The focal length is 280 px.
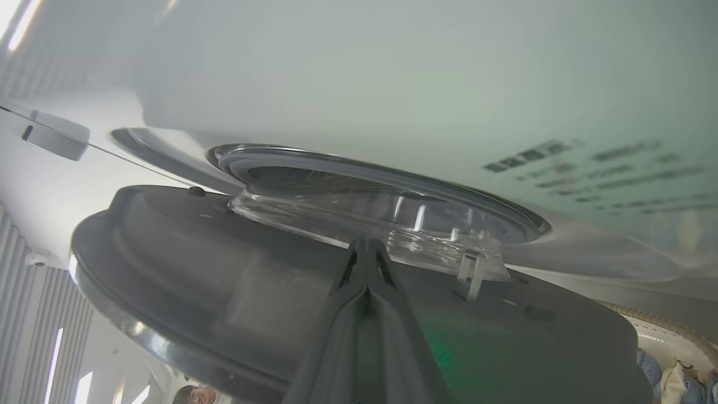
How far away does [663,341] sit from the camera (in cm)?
34.9
